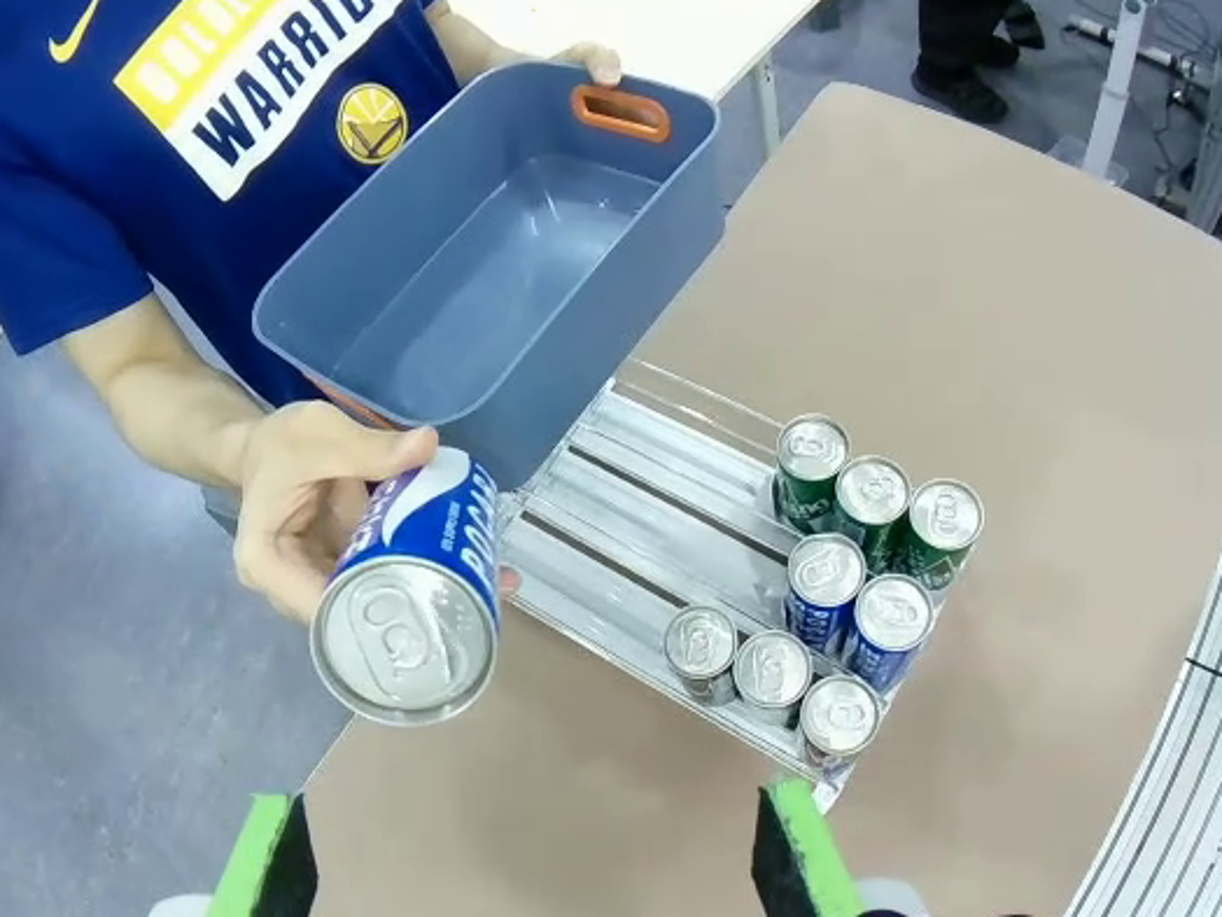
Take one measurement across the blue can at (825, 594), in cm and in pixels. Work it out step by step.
Actual size ~ 4.3 cm
Edge pixels: (789, 592), (855, 596)
Apparent size = sqrt((855 - 789)**2 + (596 - 592)**2) = 66 px
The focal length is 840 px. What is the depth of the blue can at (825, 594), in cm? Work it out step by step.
Depth = focal length * actual size / apparent size = 840 * 4.3 / 66 = 54.7 cm
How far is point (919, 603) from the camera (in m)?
0.504
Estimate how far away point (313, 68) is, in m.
0.550
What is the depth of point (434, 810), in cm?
68.4
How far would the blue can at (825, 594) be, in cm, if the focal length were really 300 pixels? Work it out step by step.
Depth = focal length * actual size / apparent size = 300 * 4.3 / 66 = 19.5 cm
